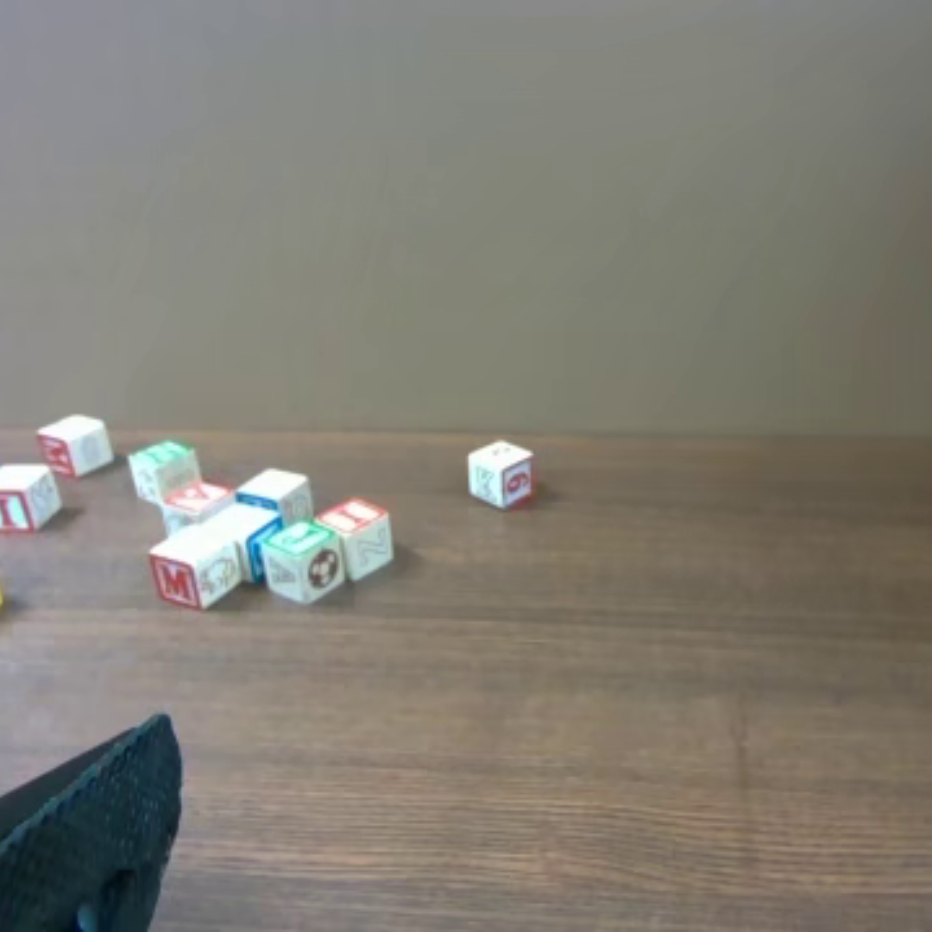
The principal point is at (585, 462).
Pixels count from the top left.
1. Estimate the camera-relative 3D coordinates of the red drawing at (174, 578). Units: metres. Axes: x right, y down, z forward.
(-0.210, 0.059, 0.428)
